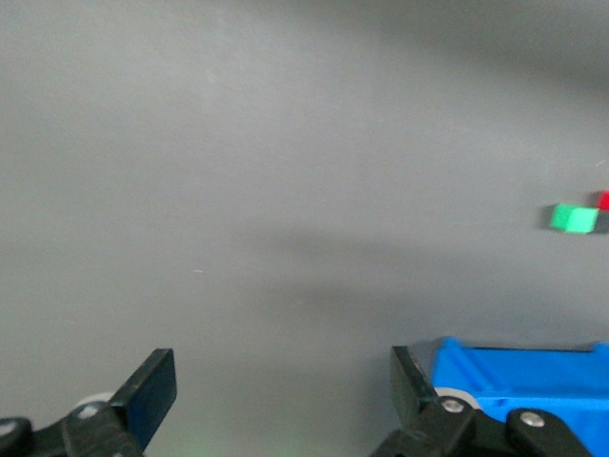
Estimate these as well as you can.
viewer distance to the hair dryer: Hair dryer not visible.
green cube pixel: column 573, row 217
